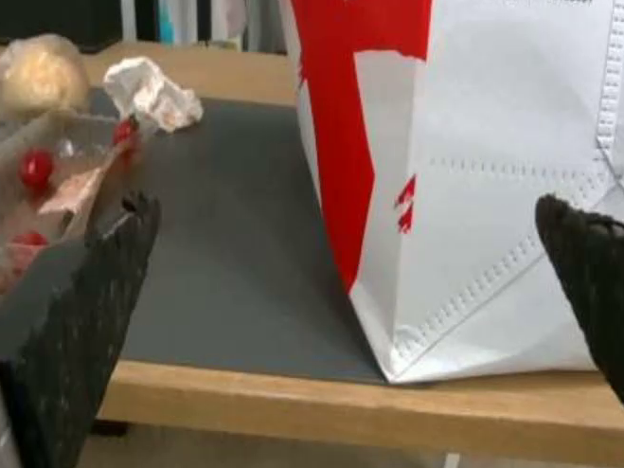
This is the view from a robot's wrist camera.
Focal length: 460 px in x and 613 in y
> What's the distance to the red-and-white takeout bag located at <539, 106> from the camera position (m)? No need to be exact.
Around 0.22 meters.
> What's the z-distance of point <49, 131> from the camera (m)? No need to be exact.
Around 0.41 meters.
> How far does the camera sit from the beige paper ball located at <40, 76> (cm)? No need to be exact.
Around 46 centimeters.
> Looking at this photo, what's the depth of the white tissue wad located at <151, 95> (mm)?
Around 486 millimeters.
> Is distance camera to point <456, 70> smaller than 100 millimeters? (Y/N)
N.
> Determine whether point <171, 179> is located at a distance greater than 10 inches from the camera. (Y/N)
Y.
